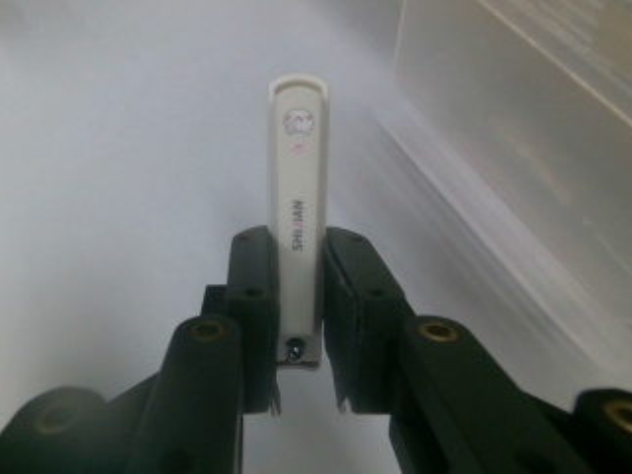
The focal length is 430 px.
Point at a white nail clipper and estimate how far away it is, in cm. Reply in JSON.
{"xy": [297, 127], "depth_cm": 8.3}
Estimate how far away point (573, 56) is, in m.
0.182
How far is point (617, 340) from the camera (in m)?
0.142
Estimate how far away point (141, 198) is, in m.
0.189
